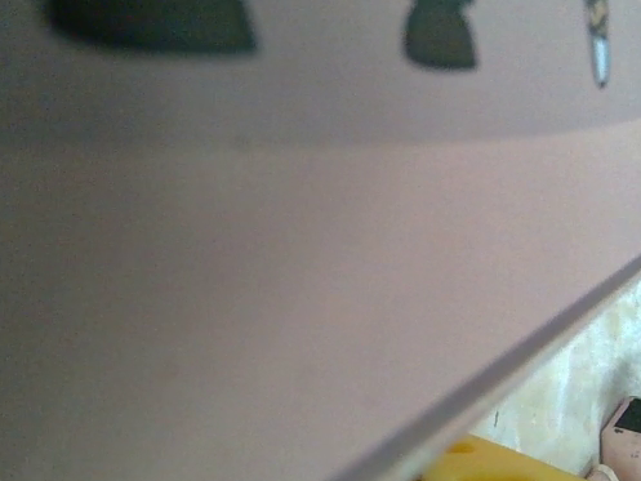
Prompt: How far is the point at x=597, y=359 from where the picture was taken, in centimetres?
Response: Close to 29.9 cm.

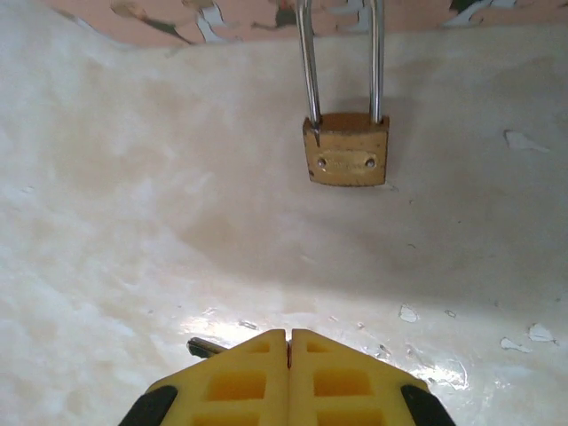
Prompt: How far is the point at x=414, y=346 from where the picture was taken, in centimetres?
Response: Close to 14.1 cm.

